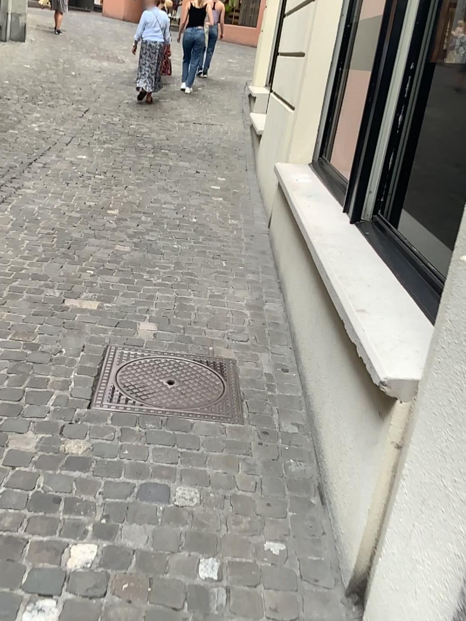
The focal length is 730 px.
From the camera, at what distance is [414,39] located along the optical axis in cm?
321

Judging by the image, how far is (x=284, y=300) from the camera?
397 centimetres

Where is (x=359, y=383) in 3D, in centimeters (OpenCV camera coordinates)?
(39, 23, 232)

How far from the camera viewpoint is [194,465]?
250 cm

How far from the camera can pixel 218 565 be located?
2.05 metres

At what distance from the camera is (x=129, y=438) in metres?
2.61

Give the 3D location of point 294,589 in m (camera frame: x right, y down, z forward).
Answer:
(0.16, 0.75, 2.02)

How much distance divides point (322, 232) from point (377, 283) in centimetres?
77

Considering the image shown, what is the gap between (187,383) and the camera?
307 cm

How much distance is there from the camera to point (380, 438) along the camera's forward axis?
2.05 meters

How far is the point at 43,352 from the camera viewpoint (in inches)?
123

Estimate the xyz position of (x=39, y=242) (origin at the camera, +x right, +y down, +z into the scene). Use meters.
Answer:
(-1.20, -0.42, 4.49)

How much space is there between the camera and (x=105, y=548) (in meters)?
2.04

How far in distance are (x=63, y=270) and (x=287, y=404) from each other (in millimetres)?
1725

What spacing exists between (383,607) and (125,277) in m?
2.75
